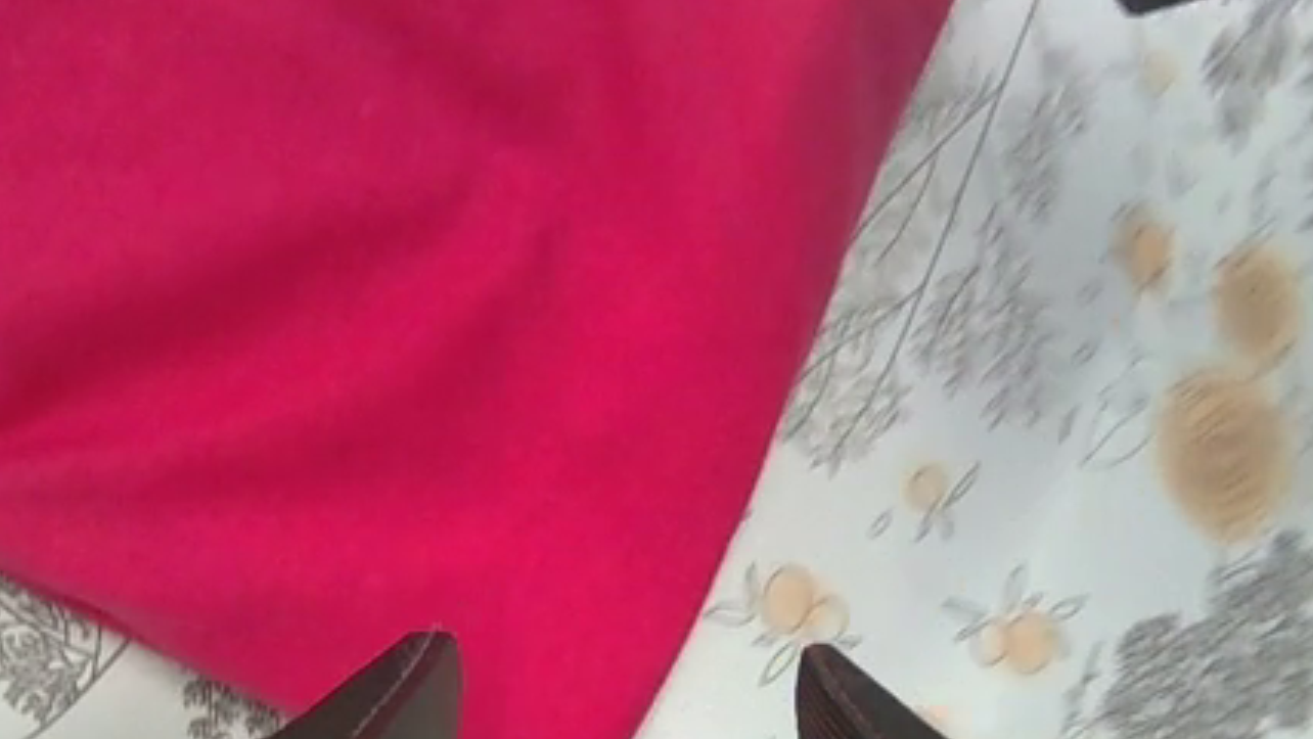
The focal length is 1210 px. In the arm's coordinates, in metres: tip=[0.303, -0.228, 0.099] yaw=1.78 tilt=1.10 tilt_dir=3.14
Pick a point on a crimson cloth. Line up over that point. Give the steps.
Crimson cloth: at (280, 203)
Where the gripper would land: (469, 684)
Gap right in the image ≈ -0.038 m
Gap up in the image ≈ 0.081 m
Image right, in the arm's axes = (cos(yaw), sin(yaw)) = (cos(1.78), sin(1.78)) = (-0.208, 0.978)
Image up, in the arm's axes = (-sin(yaw), cos(yaw)) = (-0.978, -0.208)
Move = gap right × image right + gap up × image up = -0.038 × (-0.208, 0.978) + 0.081 × (-0.978, -0.208) = (-0.071, -0.054) m
Target = tip + move = (0.303, -0.228) + (-0.071, -0.054) = (0.232, -0.282) m
Length of the move = √((-0.071)² + (-0.054)²) = 0.089 m
Lined up already (within 0.02 m)? 0.089 ≥ 0.02, so no
